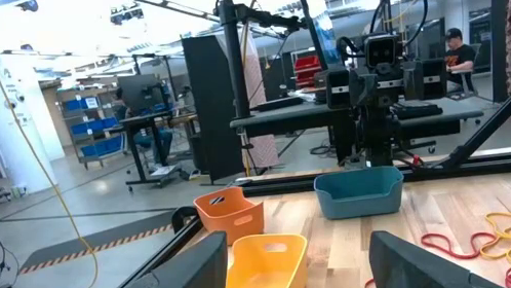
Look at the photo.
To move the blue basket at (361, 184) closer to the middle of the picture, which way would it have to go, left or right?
left
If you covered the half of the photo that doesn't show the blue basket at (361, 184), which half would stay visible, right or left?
right
